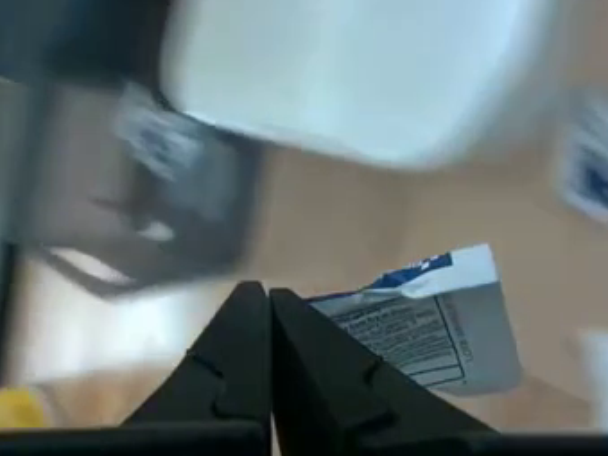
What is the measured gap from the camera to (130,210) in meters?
0.394

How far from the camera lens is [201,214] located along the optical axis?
348mm

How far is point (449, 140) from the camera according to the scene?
173 mm

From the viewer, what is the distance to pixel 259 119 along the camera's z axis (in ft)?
0.711

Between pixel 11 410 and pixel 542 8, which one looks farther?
pixel 11 410

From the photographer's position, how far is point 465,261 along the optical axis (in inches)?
4.91

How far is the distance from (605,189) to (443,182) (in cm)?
6.0

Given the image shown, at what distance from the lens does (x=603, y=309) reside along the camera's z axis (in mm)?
223

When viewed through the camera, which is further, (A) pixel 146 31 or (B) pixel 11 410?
(B) pixel 11 410

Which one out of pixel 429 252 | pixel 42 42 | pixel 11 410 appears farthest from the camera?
pixel 11 410

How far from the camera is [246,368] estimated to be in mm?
73

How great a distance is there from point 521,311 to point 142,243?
0.241 metres

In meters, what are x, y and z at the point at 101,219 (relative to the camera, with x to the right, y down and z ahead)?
(-0.142, -0.005, 0.391)

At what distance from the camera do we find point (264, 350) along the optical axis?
7.8cm

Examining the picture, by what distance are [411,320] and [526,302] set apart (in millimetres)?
130

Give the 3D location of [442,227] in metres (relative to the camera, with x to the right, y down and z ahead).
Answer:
(0.058, -0.001, 0.260)

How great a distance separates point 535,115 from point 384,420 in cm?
19.8

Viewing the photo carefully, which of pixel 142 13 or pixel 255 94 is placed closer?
pixel 255 94

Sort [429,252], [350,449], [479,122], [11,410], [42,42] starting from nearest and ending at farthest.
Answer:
[350,449] < [479,122] < [429,252] < [42,42] < [11,410]

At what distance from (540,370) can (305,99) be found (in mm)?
158

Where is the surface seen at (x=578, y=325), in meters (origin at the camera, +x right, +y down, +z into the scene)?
(0.098, 0.035, 0.228)

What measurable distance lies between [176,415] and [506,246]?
206mm

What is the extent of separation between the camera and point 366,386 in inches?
2.78
